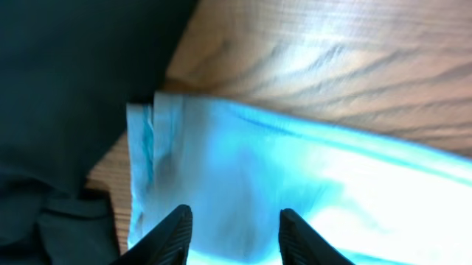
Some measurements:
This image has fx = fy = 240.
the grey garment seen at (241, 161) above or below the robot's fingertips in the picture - above
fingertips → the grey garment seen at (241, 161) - 5.1 cm
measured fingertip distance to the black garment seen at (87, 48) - 11.3 cm
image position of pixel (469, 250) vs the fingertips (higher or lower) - lower
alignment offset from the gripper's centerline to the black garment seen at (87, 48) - left: 7.7 cm / up: 5.7 cm
